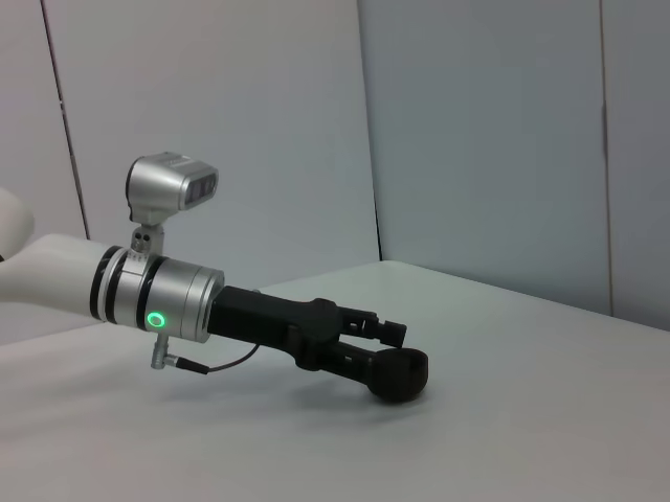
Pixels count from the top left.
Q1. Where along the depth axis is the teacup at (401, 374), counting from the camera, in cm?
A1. Approximately 46.5 centimetres

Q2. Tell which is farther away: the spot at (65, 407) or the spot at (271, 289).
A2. The spot at (271, 289)

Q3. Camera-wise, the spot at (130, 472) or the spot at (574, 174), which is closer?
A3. The spot at (130, 472)

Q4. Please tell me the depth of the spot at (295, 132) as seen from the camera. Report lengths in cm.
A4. Approximately 86.1 centimetres

